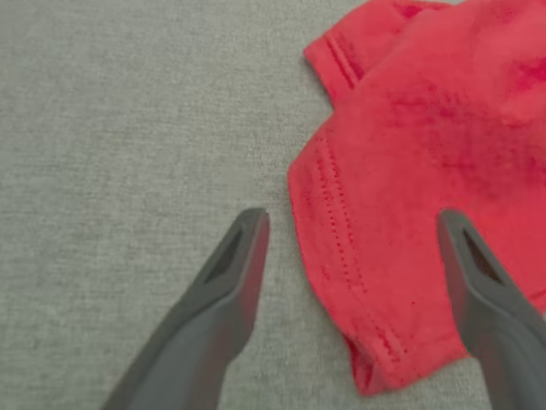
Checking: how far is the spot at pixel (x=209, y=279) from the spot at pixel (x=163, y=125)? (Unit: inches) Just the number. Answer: 4.5
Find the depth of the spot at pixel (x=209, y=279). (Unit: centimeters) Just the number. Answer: 8.6
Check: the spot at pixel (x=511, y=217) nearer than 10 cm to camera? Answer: no
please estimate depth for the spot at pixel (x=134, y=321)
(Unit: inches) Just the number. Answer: 5.6
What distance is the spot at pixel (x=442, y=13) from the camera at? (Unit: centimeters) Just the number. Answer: 17.9
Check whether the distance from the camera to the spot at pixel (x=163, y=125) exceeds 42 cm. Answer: no
